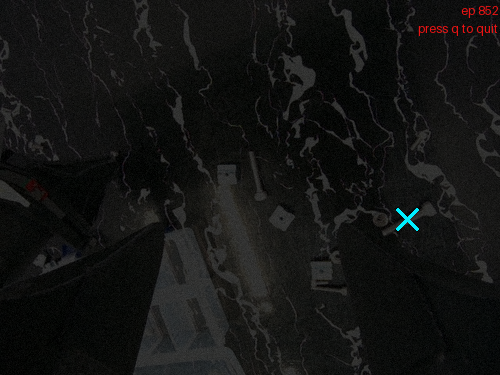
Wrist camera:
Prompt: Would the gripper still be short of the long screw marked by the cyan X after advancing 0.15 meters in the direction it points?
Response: no

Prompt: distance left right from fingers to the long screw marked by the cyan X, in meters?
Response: right by 0.140 meters

